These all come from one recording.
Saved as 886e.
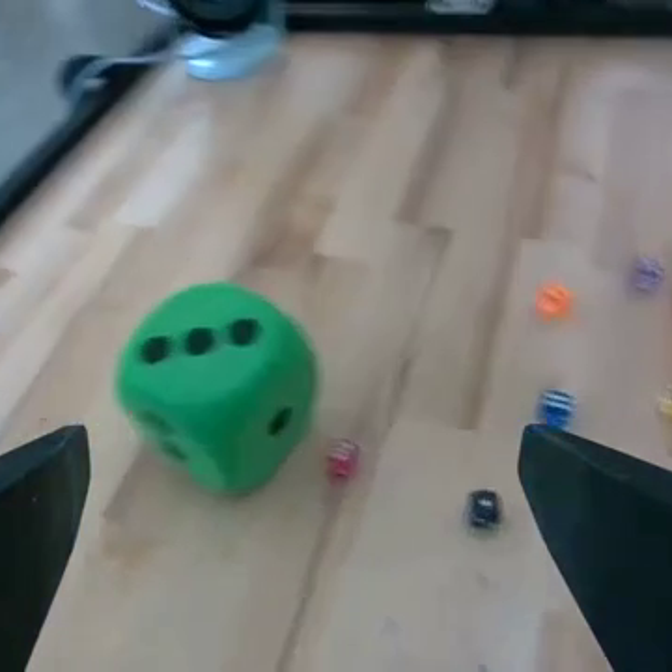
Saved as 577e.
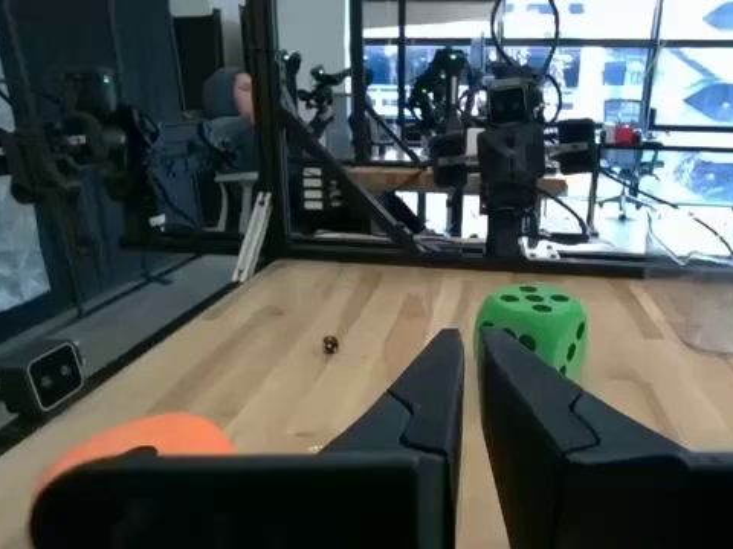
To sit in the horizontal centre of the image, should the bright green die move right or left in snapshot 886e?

Right.

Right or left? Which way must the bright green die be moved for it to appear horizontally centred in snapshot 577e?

Left.

